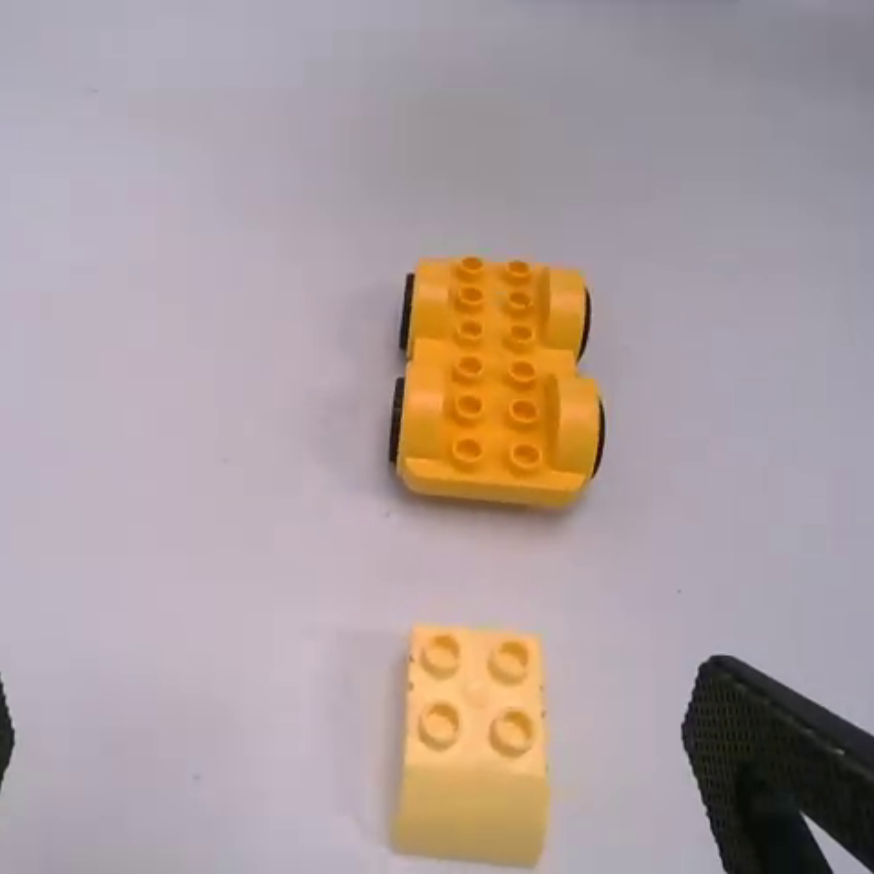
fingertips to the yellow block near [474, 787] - Right 3 cm, then down 6 cm, then forward 3 cm
